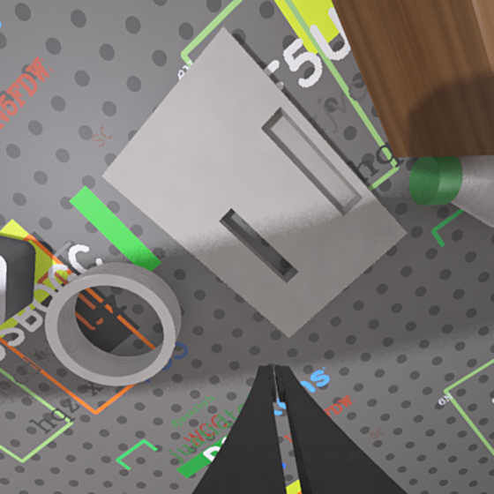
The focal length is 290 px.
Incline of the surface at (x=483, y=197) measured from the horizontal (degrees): 43
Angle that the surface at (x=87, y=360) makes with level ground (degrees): 90
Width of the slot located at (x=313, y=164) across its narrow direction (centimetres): 1.8
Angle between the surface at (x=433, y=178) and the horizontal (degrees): 90
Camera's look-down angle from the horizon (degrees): 73
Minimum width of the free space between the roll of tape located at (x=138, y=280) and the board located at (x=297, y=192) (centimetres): 3.6
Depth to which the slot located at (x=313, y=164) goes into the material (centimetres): 1.3
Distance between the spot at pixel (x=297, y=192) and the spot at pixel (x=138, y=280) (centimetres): 12.6
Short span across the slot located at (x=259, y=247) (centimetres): 1.3
